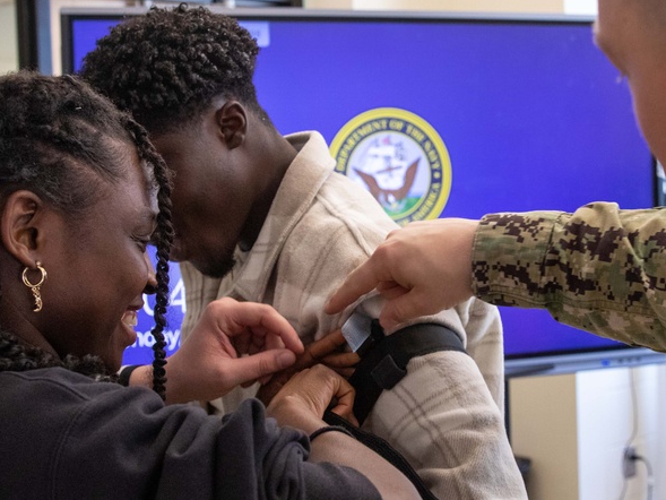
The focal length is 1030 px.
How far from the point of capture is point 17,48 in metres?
3.77

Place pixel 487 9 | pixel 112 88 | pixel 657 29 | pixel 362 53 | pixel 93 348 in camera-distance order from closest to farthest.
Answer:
1. pixel 657 29
2. pixel 93 348
3. pixel 112 88
4. pixel 362 53
5. pixel 487 9

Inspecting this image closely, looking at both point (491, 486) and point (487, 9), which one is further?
point (487, 9)

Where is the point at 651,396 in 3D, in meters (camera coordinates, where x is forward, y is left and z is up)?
(4.03, -1.27, -0.58)

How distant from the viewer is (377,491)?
1.02 metres

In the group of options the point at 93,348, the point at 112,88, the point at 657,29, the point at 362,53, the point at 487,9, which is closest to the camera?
the point at 657,29

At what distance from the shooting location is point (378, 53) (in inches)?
101

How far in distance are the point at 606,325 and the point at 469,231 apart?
208 mm

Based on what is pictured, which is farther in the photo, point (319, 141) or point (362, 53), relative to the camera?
point (362, 53)

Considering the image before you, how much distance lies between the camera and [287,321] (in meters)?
1.36

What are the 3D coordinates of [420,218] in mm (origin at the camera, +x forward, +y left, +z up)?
(2650, -226, 81)

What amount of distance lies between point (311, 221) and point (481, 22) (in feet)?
4.70

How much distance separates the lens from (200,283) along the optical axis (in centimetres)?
160

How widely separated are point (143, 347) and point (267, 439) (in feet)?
5.43

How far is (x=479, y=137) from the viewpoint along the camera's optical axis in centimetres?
264

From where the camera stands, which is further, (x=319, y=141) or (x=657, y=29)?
(x=319, y=141)

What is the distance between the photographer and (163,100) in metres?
1.44

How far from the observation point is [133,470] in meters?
0.92

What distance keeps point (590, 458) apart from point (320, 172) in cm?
272

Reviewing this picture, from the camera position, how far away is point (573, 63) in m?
2.68

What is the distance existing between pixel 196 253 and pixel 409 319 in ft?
1.30

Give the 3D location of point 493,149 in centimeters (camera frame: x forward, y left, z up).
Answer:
(264, -42, 26)

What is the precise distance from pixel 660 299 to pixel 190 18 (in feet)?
2.62
